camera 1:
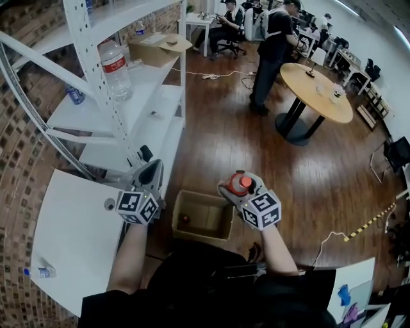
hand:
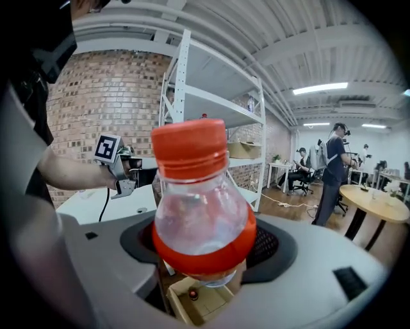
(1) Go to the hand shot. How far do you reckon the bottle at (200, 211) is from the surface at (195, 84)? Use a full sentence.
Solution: A string stretched from the bottle at (200, 211) to the surface at (195, 84) would measure 1.30 m.
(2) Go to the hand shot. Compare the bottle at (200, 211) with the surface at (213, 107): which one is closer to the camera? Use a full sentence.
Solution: Of the bottle at (200, 211) and the surface at (213, 107), the lower depth value goes to the bottle at (200, 211).
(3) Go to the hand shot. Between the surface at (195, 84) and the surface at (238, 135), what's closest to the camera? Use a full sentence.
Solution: Between the surface at (195, 84) and the surface at (238, 135), the one that comes first in depth is the surface at (195, 84).
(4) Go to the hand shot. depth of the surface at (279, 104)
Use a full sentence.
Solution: From the lens, the surface at (279, 104) is about 2.23 m away.
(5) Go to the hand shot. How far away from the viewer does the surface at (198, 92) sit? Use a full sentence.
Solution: Along the camera's viewing axis, the surface at (198, 92) is 0.48 m out.
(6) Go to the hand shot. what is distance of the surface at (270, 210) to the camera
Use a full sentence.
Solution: The z-distance from the camera to the surface at (270, 210) is 1.54 m.
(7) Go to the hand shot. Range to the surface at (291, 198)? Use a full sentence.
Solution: The surface at (291, 198) lies at roughly 1.85 m from the camera.
